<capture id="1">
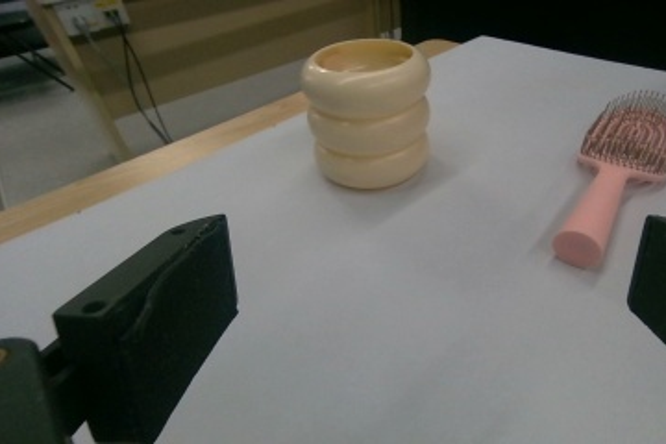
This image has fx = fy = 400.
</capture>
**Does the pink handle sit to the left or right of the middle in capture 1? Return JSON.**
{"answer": "right"}

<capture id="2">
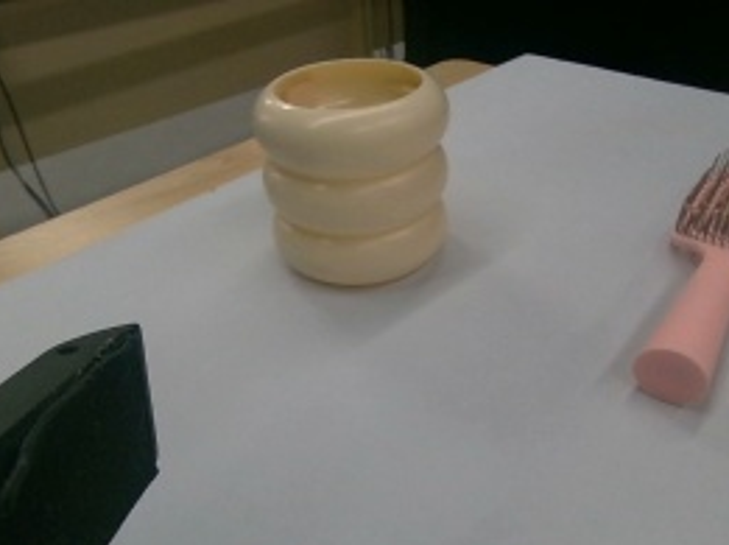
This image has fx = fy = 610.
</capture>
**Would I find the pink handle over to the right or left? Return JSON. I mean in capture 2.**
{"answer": "right"}

